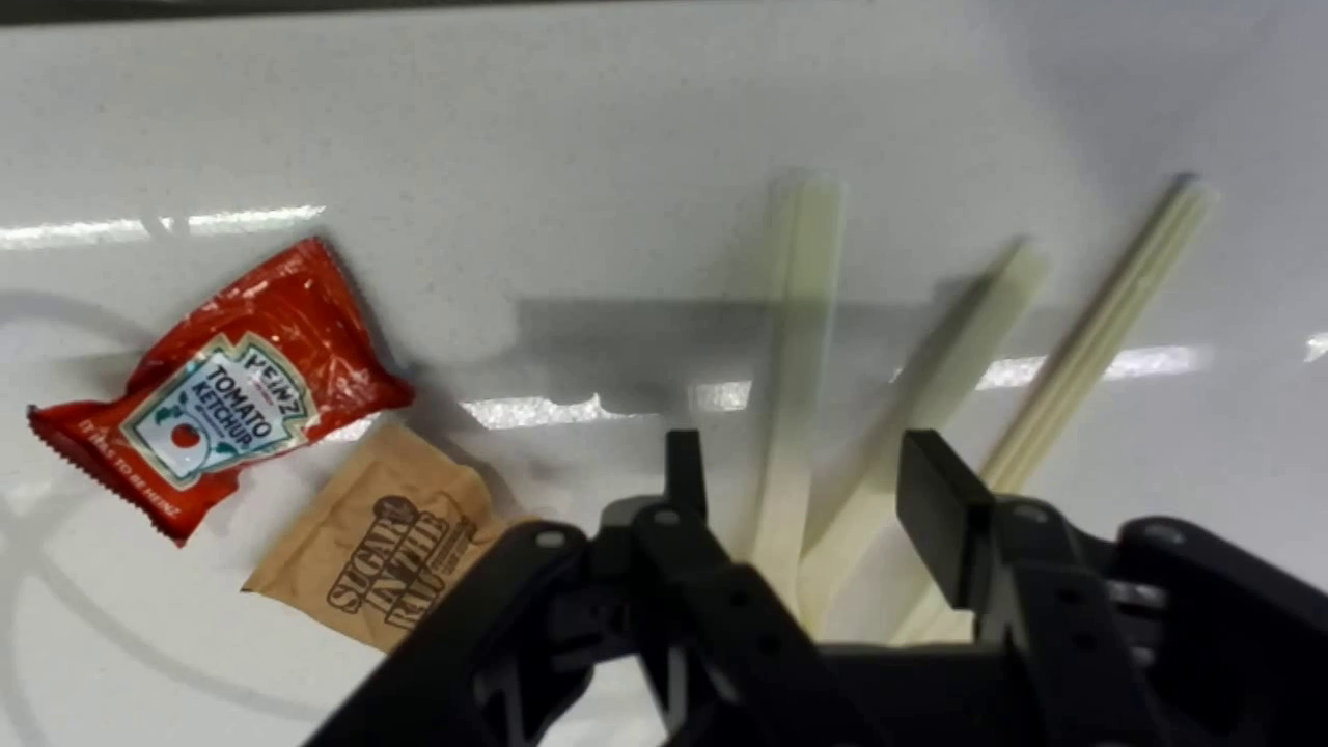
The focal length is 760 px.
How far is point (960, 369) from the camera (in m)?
0.18
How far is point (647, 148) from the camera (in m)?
0.15
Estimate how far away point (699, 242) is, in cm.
15.9
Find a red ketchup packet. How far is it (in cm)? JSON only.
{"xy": [260, 375], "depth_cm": 15.4}
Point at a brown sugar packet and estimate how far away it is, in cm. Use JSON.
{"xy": [394, 530], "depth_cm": 17.1}
